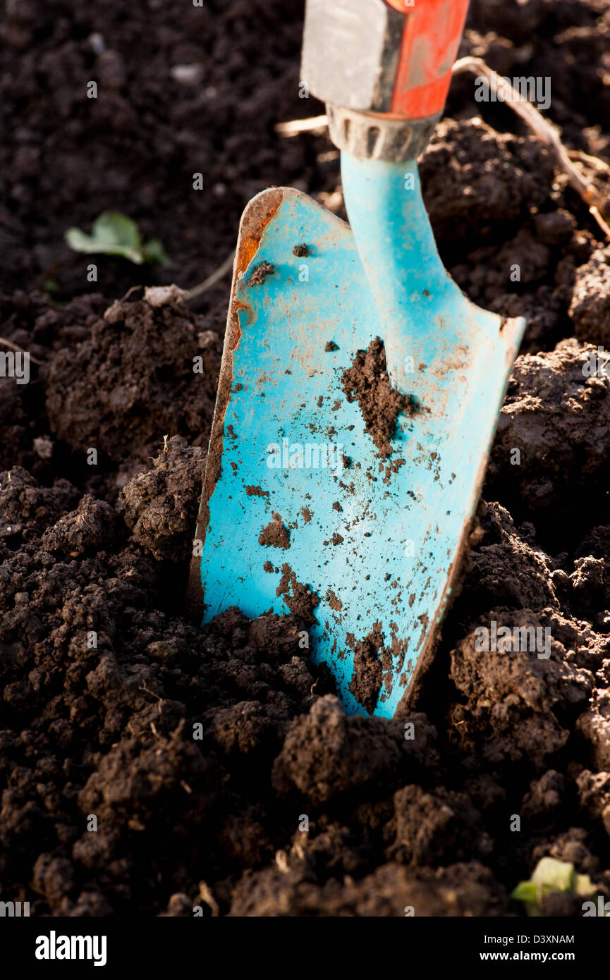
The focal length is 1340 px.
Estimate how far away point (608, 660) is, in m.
0.38
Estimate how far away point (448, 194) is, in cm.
48.3
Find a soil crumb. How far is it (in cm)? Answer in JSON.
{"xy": [376, 395], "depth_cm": 38.6}
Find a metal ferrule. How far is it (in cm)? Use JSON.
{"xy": [379, 135], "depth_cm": 33.7}
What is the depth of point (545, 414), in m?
0.42
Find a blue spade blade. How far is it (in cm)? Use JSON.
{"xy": [326, 441], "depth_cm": 39.9}
